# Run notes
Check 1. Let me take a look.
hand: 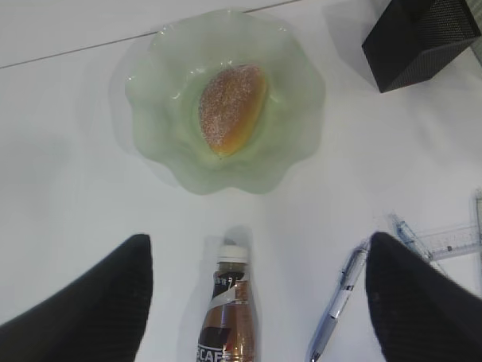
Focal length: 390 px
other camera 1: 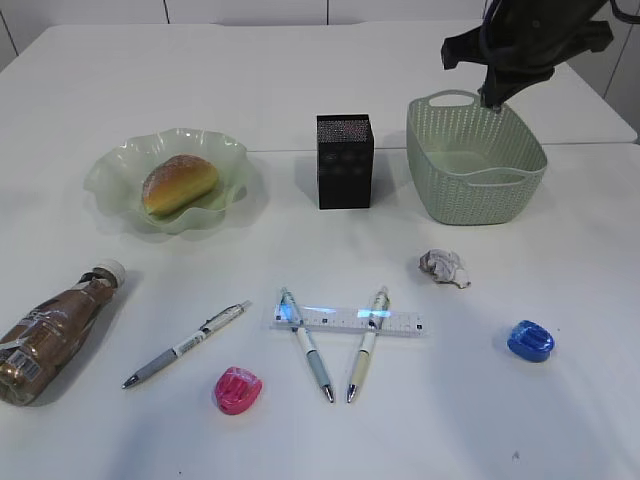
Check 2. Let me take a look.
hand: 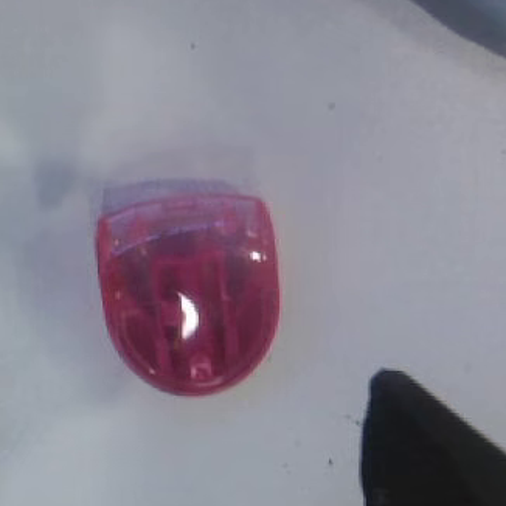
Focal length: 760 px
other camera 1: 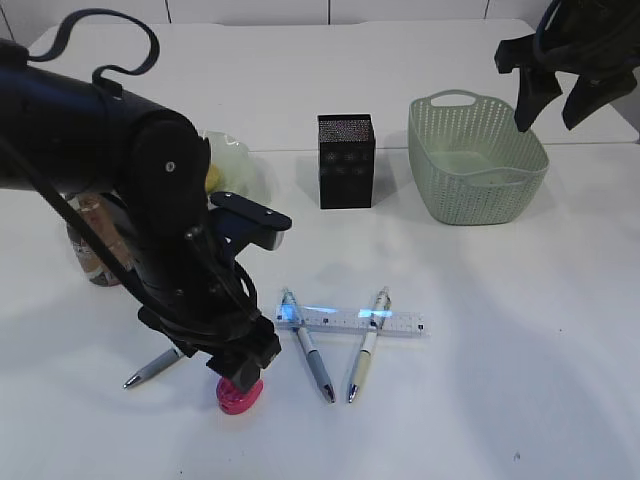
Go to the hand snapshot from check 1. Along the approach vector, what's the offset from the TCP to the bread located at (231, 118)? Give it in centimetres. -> 30.1 centimetres
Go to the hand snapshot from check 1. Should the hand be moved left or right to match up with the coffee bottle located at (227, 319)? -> left
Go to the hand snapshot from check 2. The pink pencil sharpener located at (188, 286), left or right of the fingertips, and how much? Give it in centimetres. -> right: 0.3 centimetres
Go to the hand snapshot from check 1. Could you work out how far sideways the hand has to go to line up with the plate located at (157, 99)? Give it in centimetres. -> left: 11.4 centimetres
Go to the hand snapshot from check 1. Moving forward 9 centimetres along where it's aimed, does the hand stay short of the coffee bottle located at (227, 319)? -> yes
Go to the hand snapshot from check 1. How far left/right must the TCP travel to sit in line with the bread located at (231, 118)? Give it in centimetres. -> left: 2.7 centimetres
